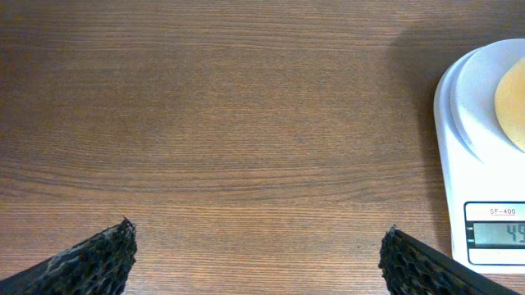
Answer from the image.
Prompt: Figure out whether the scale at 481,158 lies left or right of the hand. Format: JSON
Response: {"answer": "right"}

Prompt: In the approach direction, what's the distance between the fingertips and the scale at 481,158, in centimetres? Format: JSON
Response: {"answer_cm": 14.2}

